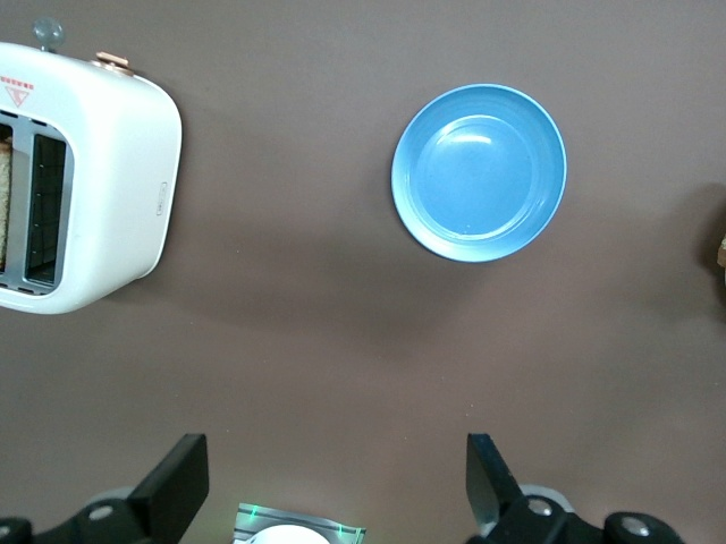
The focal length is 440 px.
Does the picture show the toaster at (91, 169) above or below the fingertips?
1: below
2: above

2: above

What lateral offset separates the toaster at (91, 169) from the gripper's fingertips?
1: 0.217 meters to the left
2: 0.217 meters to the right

1: 0.217 meters to the left

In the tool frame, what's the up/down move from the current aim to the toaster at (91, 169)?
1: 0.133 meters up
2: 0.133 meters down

1: 0.133 meters up

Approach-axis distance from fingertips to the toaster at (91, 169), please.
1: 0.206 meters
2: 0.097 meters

1: 0.206 meters

